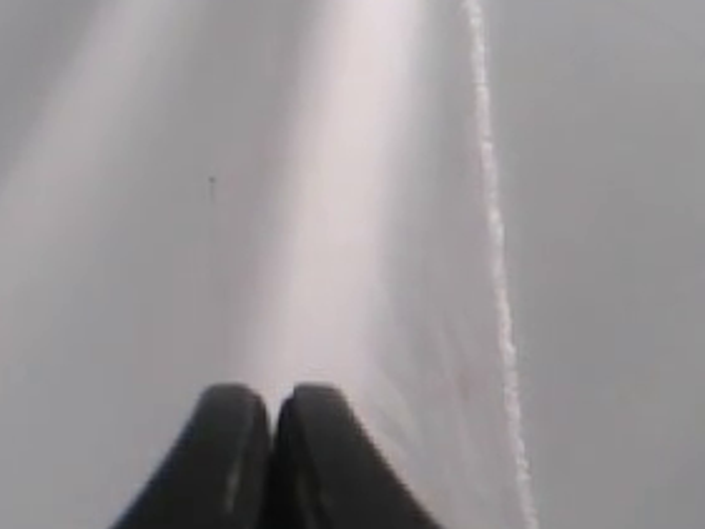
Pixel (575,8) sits 24.4 inches from the camera.
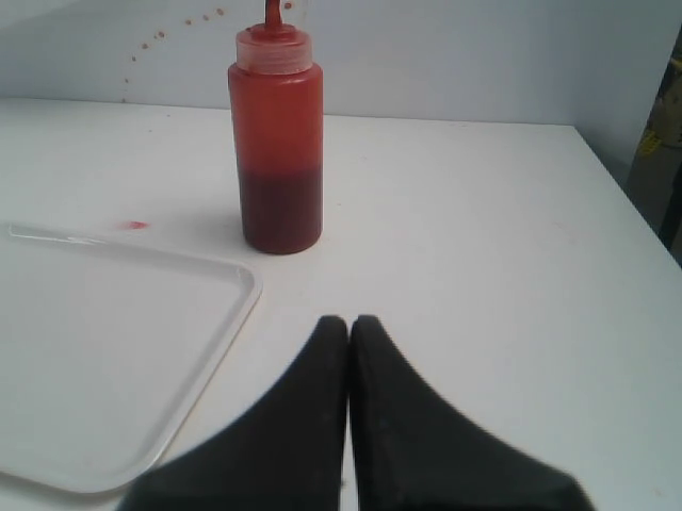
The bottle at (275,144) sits 15.5 inches from the camera.
